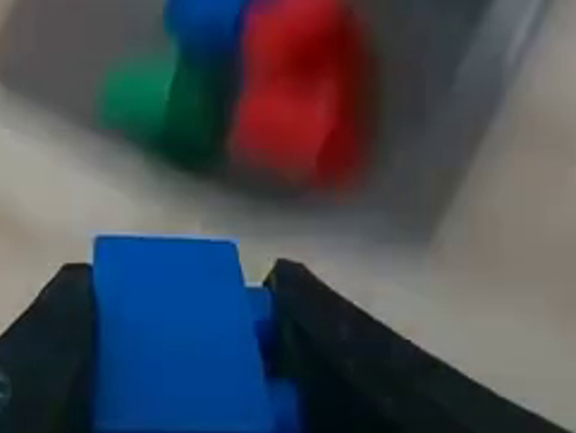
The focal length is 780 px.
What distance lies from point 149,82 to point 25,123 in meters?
0.099

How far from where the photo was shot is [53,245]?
313mm

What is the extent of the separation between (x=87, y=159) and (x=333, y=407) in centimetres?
25.8

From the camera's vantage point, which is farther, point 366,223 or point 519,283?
point 366,223

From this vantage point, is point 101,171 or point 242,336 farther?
point 101,171

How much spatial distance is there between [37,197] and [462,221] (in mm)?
174

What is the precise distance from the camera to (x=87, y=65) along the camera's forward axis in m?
0.333

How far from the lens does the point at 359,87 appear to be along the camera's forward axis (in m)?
0.265

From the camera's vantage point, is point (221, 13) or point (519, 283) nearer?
point (519, 283)

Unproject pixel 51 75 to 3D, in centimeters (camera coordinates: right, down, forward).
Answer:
(-10.8, -6.4, 34.0)

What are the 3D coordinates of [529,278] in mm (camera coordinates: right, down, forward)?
(67, 17, 243)

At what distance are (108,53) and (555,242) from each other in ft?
0.628

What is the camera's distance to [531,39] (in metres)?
0.261

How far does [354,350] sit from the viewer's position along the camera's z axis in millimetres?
82

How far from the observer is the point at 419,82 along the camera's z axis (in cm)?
27.0

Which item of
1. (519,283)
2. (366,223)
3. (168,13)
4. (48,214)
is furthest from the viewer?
(48,214)

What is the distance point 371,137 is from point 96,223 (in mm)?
115

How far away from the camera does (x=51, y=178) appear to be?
0.323m

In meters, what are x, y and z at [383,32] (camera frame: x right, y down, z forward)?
(0.032, -0.064, 0.280)

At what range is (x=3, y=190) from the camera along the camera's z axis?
1.092ft

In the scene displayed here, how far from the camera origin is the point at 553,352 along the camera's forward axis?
0.772 ft

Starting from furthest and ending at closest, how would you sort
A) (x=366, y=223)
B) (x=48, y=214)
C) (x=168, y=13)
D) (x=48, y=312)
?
(x=48, y=214), (x=168, y=13), (x=366, y=223), (x=48, y=312)

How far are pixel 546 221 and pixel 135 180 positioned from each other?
148mm
